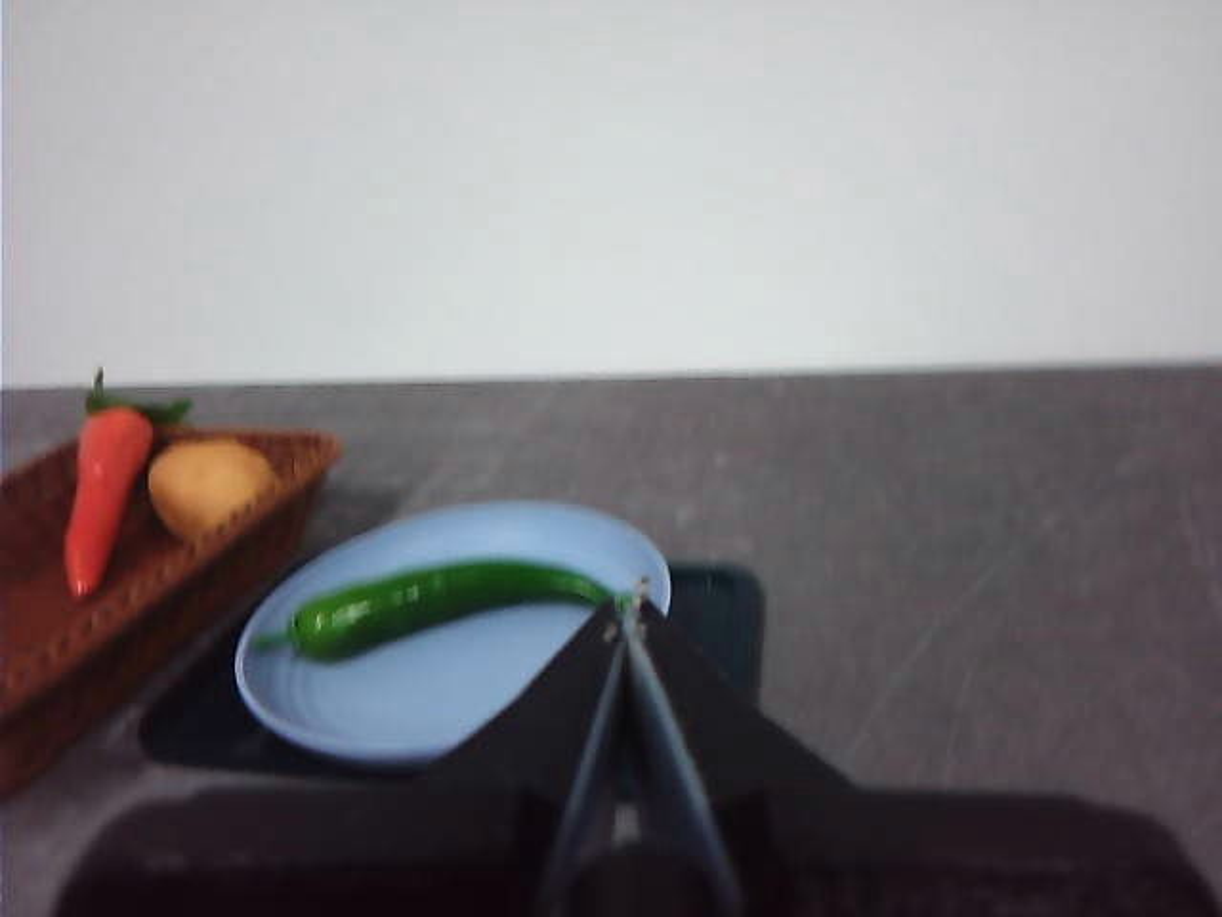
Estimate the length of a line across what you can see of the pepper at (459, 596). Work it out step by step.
Physical span ≈ 15.0 cm
Edge pixels: (257, 638), (575, 572)
Span in the image = √((575 − 257)² + (638 − 572)²) = 325 px
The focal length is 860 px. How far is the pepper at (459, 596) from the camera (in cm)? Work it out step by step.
Distance from the camera = focal length × physical span / span in the image = 860 × 15.0 / 325 = 39.7 cm
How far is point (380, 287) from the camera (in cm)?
78.8
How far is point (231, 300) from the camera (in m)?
0.818
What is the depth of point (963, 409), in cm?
64.6
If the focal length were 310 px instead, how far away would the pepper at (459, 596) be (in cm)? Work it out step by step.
Distance from the camera = focal length × physical span / span in the image = 310 × 15.0 / 325 = 14.3 cm
